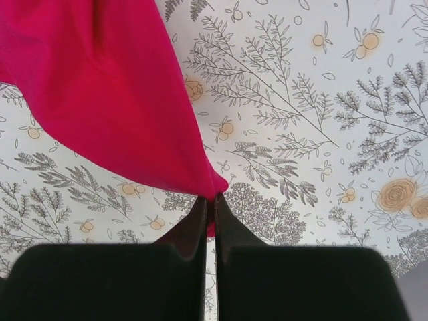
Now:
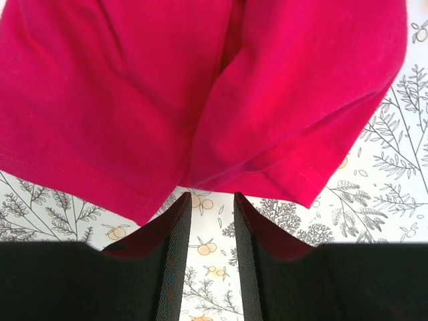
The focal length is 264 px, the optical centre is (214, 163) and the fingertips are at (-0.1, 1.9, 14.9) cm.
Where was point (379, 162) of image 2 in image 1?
[261, 119]
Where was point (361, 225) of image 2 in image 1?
[276, 175]
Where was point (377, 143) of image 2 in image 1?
[250, 105]
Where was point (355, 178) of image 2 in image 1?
[247, 137]
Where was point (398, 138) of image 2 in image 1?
[266, 95]
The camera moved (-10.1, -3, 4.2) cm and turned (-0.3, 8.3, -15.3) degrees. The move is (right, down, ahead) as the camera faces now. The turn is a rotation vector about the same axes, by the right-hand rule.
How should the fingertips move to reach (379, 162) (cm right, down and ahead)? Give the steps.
Match in image 1: (261, 119)
Lens distortion: small
Without the rotation = (261, 119) rotated by (0.3, -8.3, 15.3) degrees = (233, 127)
Shift in x = 233 - 379 = -146 px
Pixels from centre = 233 - 214 = 19 px
Depth = (focal length × move right - pixels from centre × move ahead) / shift = (264 × (-10.1) - 19 × 4.2) / (-146) = (-2666.4 - 79.8) / (-146) = -2746.2 / (-146) = 18.8 cm
Right of the camera ≈ 11.9 cm
Down from the camera ≈ 0.0 cm
From the fingertips = (right, down, depth) - fingertips = (11.9, 0.0, 18.8) - (-0.1, 1.9, 14.9) = (12.0, -1.9, 3.9) cm
Between the fingers? no
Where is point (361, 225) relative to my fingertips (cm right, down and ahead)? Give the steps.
Match in image 1: (276, 175)
Lens distortion: small
Without the rotation = (276, 175) rotated by (0.3, -8.3, 15.3) degrees = (232, 184)
Shift in x = 232 - 361 = -129 px
Pixels from centre = 232 - 214 = 18 px
Depth = (focal length × move right - pixels from centre × move ahead) / shift = (264 × (-10.1) - 18 × 4.2) / (-129) = (-2666.4 - 75.6) / (-129) = -2742 / (-129) = 21.3 cm
Right of the camera ≈ 12.0 cm
Down from the camera ≈ 5.1 cm
From the fingertips = (right, down, depth) - fingertips = (12.0, 5.1, 21.3) - (-0.1, 1.9, 14.9) = (12.1, 3.2, 6.4) cm
Between the fingers? no
